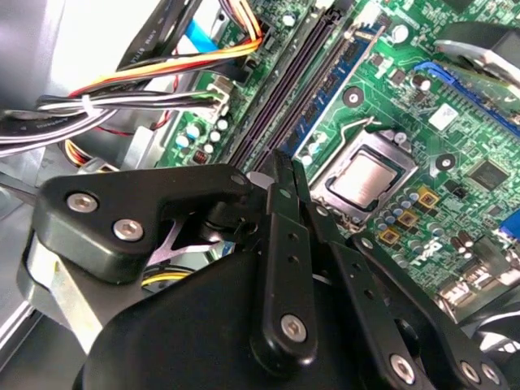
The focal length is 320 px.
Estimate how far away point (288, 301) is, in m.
0.07
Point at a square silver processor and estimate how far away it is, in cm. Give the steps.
Location: (367, 178)
Edges: (347, 199), (380, 162)
Apparent span = sqrt((380 - 347)**2 + (199 - 162)**2) = 50 px
Physical span ~ 3.2 cm
Depth = focal length * physical span / apparent span = 320 * 3.2 / 50 = 20.5 cm
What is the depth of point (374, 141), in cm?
19.2
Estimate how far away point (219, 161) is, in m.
0.20
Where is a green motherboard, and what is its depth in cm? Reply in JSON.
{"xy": [435, 223], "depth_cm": 22.4}
